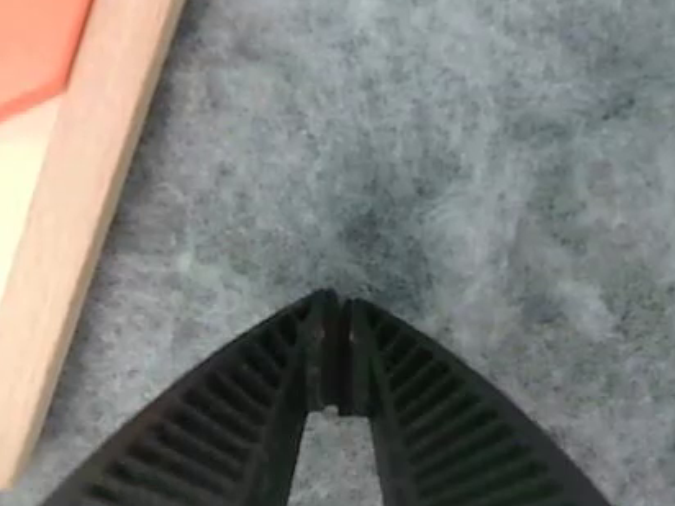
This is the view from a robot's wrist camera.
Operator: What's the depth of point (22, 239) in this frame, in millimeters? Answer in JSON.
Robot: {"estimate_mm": 115}
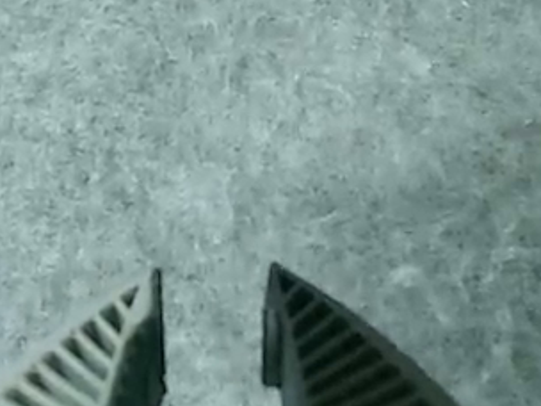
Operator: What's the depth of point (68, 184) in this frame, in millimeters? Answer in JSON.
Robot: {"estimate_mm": 202}
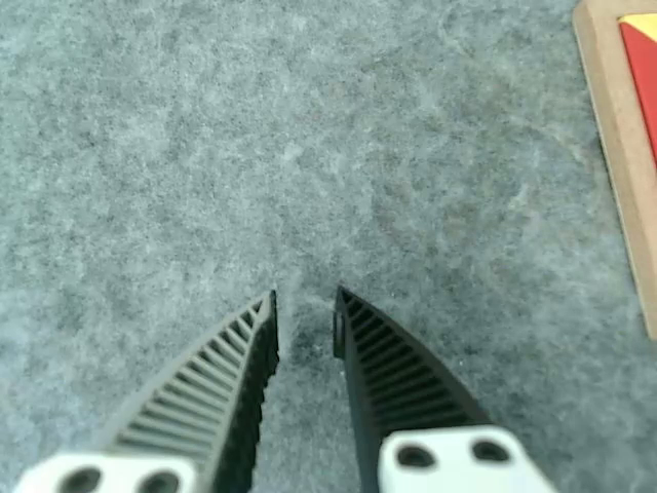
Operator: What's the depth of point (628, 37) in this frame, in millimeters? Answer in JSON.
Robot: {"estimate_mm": 144}
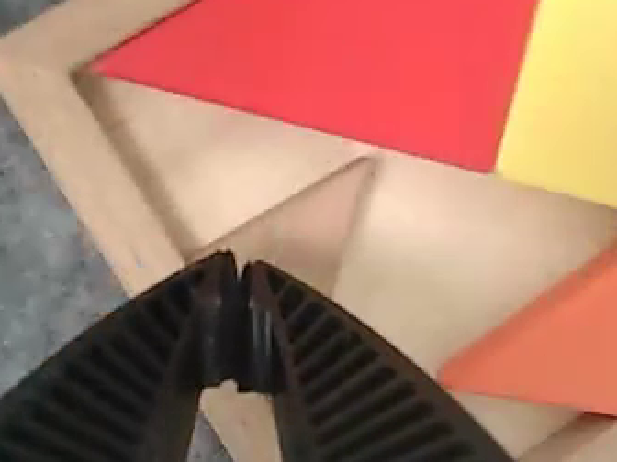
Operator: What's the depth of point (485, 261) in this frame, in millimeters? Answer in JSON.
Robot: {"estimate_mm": 152}
